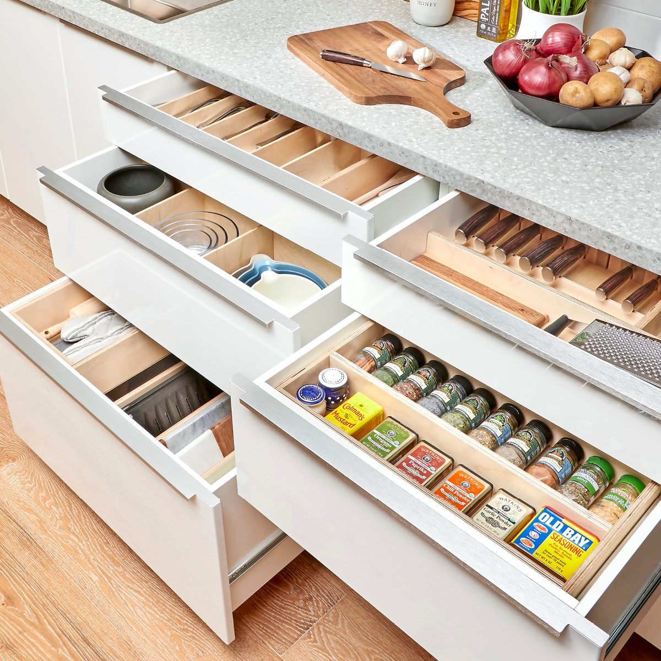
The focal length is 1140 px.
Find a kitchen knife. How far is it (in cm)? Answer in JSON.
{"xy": [367, 63], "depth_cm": 183.9}
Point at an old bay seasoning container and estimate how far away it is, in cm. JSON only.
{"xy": [556, 542], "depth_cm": 136.1}
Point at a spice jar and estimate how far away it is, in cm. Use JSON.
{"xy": [422, 380], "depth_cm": 158.5}
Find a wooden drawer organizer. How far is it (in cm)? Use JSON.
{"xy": [291, 146], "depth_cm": 191.9}
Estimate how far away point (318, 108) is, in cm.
175.9
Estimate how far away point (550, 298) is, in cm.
153.6
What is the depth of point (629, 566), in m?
1.28
